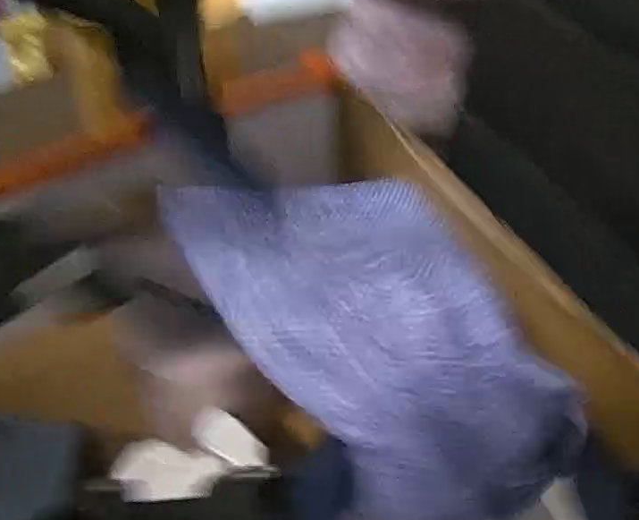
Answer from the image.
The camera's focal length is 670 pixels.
Which of these two is further from the camera: point (x=525, y=302), point (x=412, y=103)?
Answer: Point (x=412, y=103)
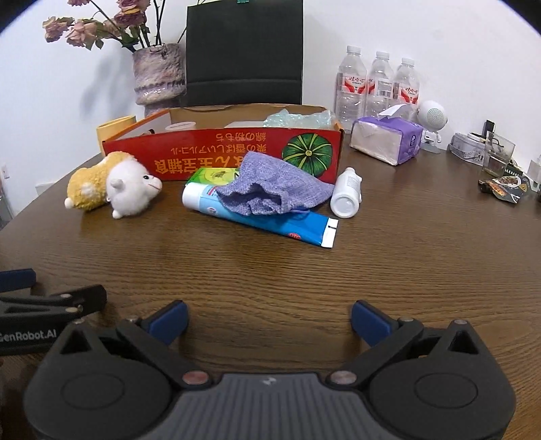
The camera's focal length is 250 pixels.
Which of these two is further from the camera: point (x=72, y=276), point (x=124, y=316)?
Answer: Point (x=72, y=276)
